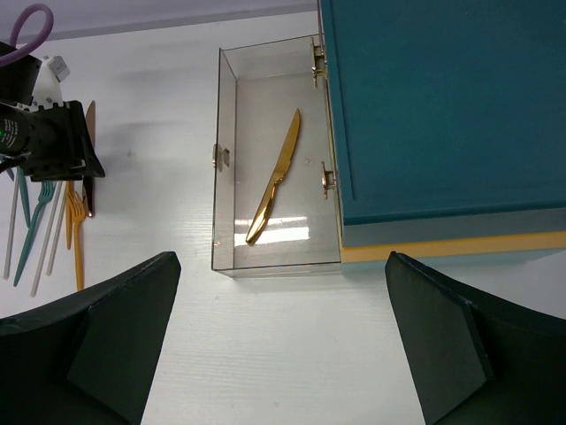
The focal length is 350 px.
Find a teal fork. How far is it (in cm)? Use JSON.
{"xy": [46, 199], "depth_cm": 54.7}
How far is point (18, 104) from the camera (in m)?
0.375
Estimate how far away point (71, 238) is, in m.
0.521
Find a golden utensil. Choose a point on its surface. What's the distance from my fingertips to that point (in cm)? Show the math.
Where the fingertips would meet: pixel (280, 260), depth ≈ 14.9 cm
Golden utensil: pixel (284, 161), depth ≈ 50.1 cm
Ahead = object depth − fingertip depth = 50.1 − 14.9 = 35.2 cm
Right of the fingertips ≈ 0.6 cm
Down from the fingertips ≈ -9.2 cm
Straight-line distance = √(ahead² + right² + down²) = √(35.2² + 0.6² + (-9.2)²) = 36.4 cm
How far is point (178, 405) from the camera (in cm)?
42.5
